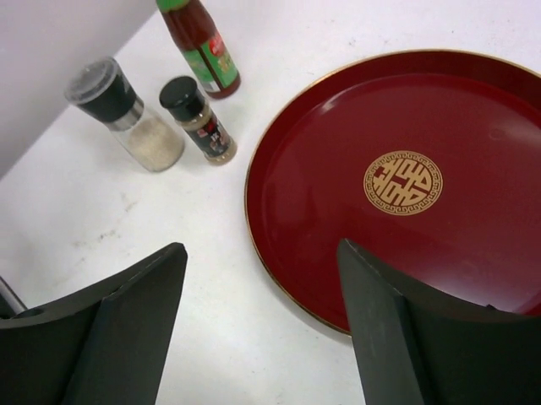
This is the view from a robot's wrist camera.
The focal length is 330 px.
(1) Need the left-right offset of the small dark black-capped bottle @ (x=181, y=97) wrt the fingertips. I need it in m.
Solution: 0.080 m to the left
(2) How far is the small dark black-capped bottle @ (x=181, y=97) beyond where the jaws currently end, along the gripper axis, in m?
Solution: 0.201 m
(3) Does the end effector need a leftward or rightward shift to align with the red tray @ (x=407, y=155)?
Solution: right
